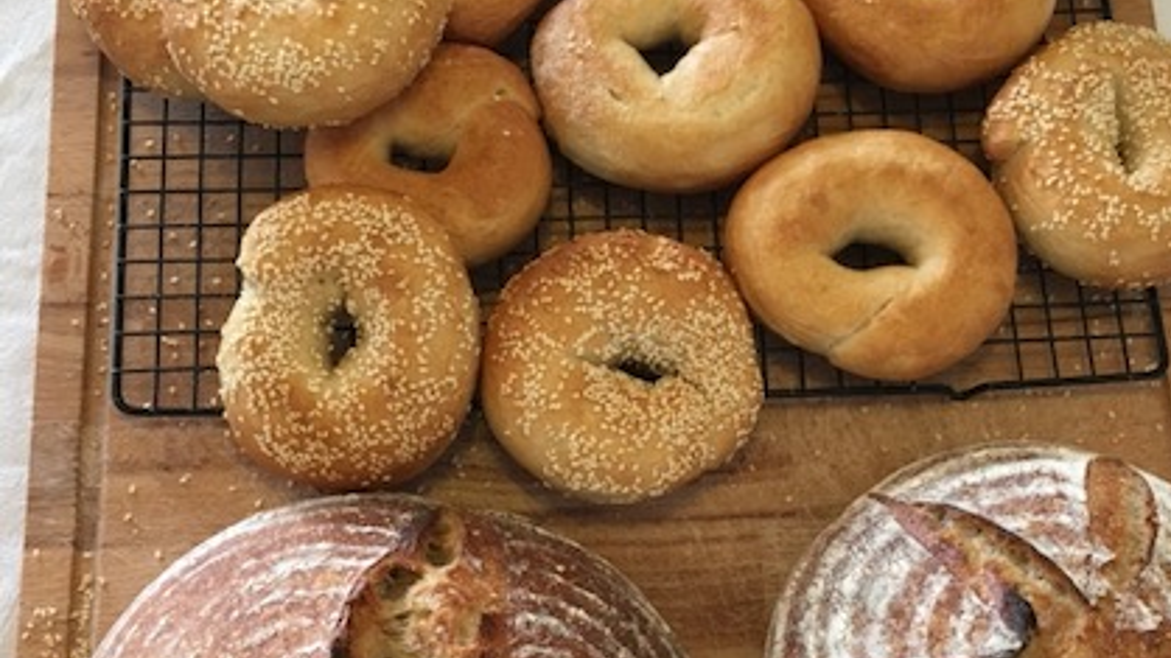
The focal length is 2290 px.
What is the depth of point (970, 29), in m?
0.89
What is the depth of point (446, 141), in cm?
87.1
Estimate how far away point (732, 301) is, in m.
0.86
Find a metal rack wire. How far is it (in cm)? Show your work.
Location: (264, 163)
Opposite edges: (121, 189), (1155, 298)
Span in the image = √((1155 - 121)² + (298 - 189)²) = 1040 px
Actual span ≈ 40.8 cm
Depth = focal length × actual span / span in the image = 2290 × 40.8 / 1040 = 89.8 cm
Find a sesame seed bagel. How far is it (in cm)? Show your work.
Location: (348, 340)
Opposite edges: (337, 488), (357, 189)
Span in the image = √((357 - 337)² + (488 - 189)²) = 300 px
Actual span ≈ 10.8 cm
Depth = focal length × actual span / span in the image = 2290 × 10.8 / 300 = 82.4 cm
